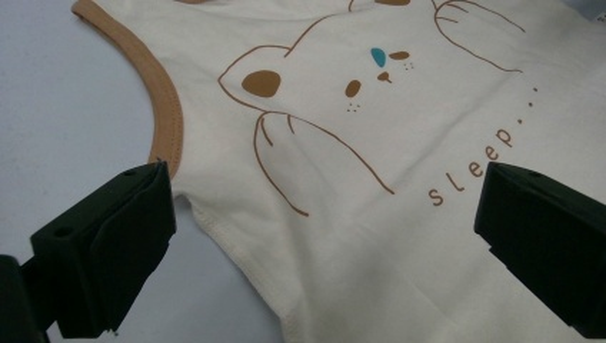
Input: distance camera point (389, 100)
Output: Roughly 17.4 cm from the viewpoint.
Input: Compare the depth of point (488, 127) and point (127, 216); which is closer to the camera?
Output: Point (127, 216) is closer.
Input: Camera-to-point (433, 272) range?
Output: 12.9 cm from the camera.
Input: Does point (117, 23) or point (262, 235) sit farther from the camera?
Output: Point (117, 23) is deeper.
